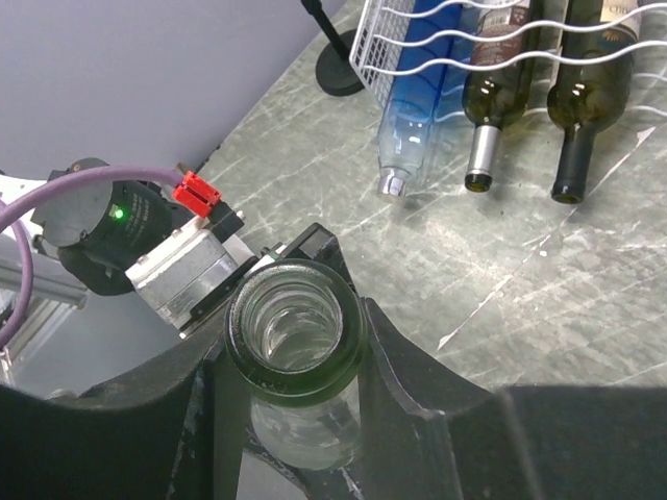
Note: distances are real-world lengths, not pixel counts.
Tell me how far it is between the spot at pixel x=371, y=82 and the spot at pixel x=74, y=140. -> 0.455 m
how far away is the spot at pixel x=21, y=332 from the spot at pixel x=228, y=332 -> 0.976 m
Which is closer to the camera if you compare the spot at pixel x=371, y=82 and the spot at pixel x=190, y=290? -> the spot at pixel x=190, y=290
